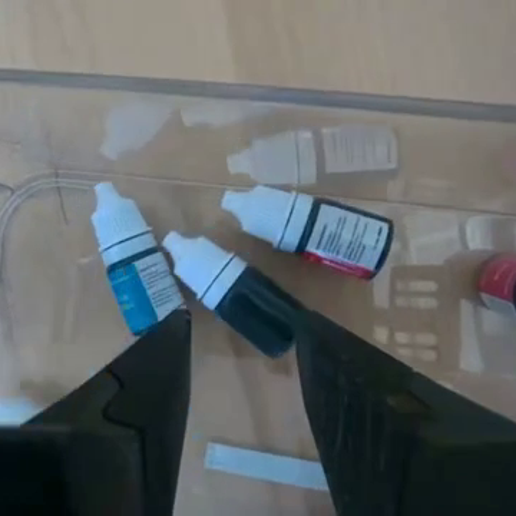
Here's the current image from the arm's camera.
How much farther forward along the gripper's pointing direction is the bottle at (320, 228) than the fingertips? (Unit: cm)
2.5
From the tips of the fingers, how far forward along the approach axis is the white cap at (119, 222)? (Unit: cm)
3.9
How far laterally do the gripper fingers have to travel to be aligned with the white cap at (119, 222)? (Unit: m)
left by 0.035
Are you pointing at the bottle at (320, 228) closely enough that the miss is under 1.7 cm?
No
